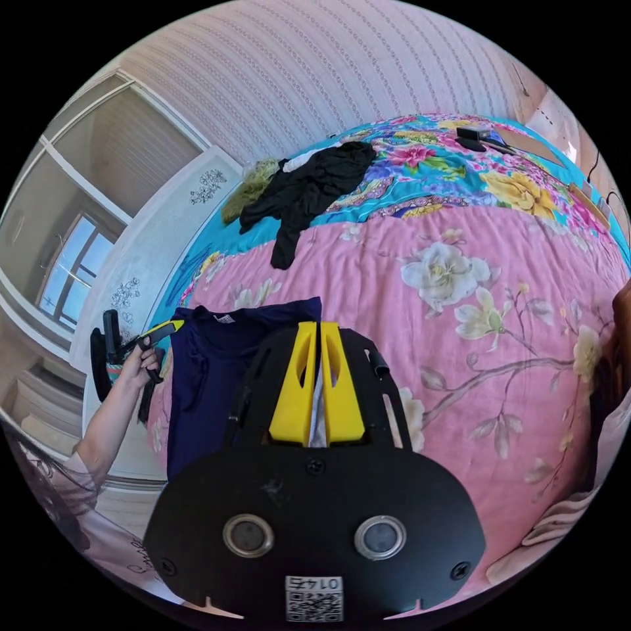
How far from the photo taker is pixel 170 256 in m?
1.044

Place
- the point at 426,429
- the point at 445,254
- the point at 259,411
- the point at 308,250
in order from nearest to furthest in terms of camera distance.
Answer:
the point at 259,411 → the point at 426,429 → the point at 445,254 → the point at 308,250

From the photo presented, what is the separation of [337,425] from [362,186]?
0.629 meters

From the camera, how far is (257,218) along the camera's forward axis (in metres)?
0.695

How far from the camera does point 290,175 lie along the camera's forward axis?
0.708 m

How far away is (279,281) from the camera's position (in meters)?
0.437

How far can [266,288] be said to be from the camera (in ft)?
1.478

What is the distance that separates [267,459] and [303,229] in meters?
0.536

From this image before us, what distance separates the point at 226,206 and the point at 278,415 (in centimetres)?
129.8

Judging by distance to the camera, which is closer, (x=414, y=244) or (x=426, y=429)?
(x=426, y=429)

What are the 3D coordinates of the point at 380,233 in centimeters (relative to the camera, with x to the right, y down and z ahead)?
(13.4, -18.8, 35.0)

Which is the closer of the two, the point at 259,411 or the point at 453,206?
the point at 259,411

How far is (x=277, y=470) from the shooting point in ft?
0.140

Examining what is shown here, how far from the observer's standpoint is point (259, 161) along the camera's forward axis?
2.803 feet

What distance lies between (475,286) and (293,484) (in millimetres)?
312

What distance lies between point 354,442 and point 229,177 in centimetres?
201.6

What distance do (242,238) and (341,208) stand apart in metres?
0.471

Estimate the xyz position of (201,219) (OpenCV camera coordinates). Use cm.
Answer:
(-92.7, -83.3, 117.8)

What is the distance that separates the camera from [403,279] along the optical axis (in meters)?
0.275

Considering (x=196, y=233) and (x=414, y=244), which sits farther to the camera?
(x=196, y=233)

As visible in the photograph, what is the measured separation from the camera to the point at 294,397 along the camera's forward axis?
71 millimetres

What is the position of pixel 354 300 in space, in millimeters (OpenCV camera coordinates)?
(65, -40, 313)

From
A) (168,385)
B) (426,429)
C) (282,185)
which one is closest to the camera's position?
(426,429)
